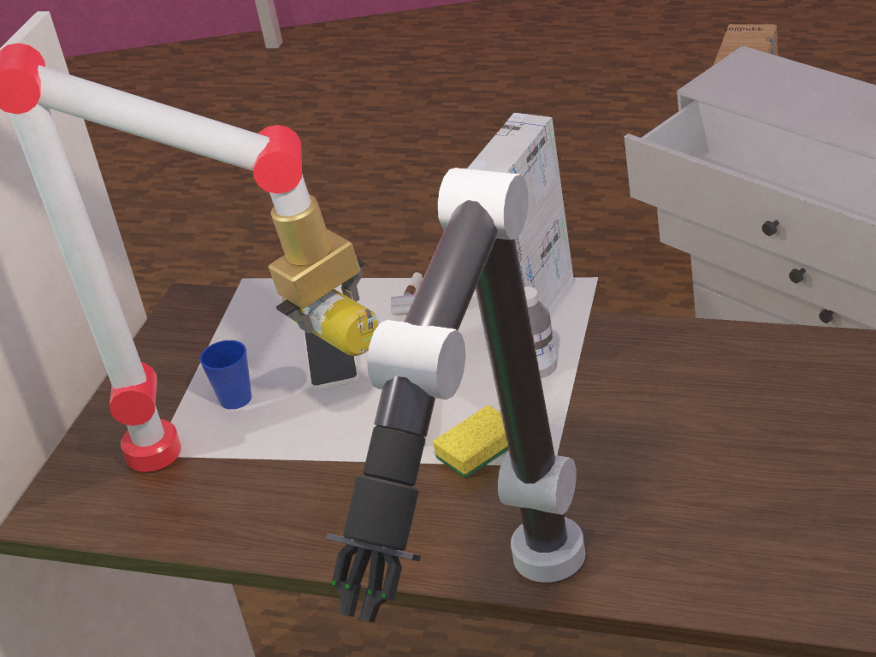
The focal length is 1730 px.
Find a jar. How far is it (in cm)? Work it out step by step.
Position in the image: (342, 322)
Edges: (327, 341), (352, 299)
Size in pixels = √((352 - 327)² + (341 - 299)²) = 49 px
Physical size ≈ 6.3 cm
Distance from the camera = focal length × physical size / size in pixels = 1730 × 6.3 / 49 = 222.4 cm
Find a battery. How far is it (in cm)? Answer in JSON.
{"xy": [413, 284], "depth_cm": 260.6}
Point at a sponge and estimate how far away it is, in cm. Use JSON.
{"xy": [472, 442], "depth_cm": 226.7}
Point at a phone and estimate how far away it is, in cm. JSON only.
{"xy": [328, 364], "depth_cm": 248.9}
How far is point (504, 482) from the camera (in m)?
2.02
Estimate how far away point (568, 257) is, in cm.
252.8
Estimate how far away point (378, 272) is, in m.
4.29
